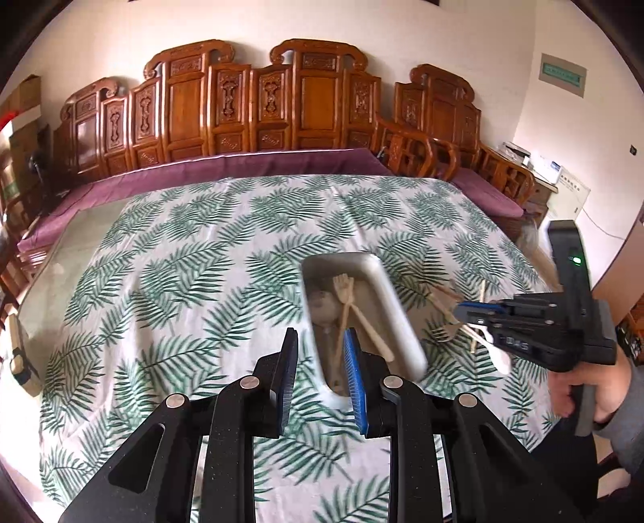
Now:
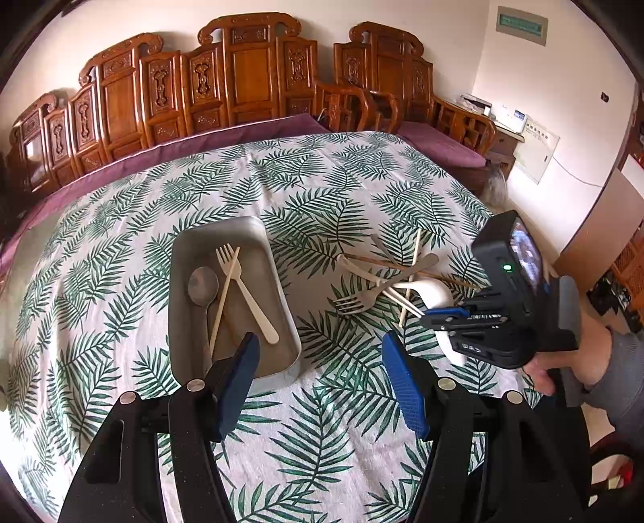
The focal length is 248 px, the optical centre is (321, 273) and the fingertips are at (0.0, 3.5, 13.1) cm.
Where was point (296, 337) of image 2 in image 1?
[418, 356]
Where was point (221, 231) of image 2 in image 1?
[339, 261]
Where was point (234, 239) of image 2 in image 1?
[349, 270]
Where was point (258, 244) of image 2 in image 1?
[366, 277]
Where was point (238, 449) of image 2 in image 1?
[359, 448]
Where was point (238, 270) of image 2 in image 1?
[352, 297]
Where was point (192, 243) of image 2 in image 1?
[315, 268]
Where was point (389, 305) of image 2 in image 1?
[464, 338]
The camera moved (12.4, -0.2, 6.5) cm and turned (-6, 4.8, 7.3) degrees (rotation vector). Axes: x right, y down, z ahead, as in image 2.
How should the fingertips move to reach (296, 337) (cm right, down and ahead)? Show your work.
In image 1: (418, 356)
Lens distortion: too large to triangulate
Estimated depth ≈ 21.0 cm
Right of the camera = (x - centre x) × depth / focal length = (296 - 321) × 21.0 / 248 = -2.1 cm
Down from the camera = (y - centre y) × depth / focal length = (337 - 273) × 21.0 / 248 = 5.4 cm
From the fingertips = (right, down, depth) - fingertips = (-2.1, 5.4, 21.0) - (0.0, 3.5, 13.1) = (-2.1, 1.9, 7.9) cm
Is that point where the fingertips would close? no
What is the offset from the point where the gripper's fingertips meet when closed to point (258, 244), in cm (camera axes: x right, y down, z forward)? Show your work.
In image 1: (366, 277)
Lens distortion: small
Corrected for the turn = (366, 277) rotated by (6, -4.8, -7.3) degrees = (344, 247)
Disparity in x = 344 - 258 = 86 px
Pixels from centre = 344 - 321 = 23 px
Depth = (focal length × move right - pixels from centre × move ahead) / disparity = (248 × 12.4 - 23 × 6.5) / 86 = (3075.2 - 149.5) / 86 = 2925.7 / 86 = 34.0 cm
Right of the camera ≈ -9.0 cm
Down from the camera ≈ -4.2 cm
From the fingertips = (right, down, depth) - fingertips = (-9.0, -4.2, 34.0) - (0.0, 3.5, 13.1) = (-9.0, -7.7, 20.9) cm
Is that point where the fingertips would close? no
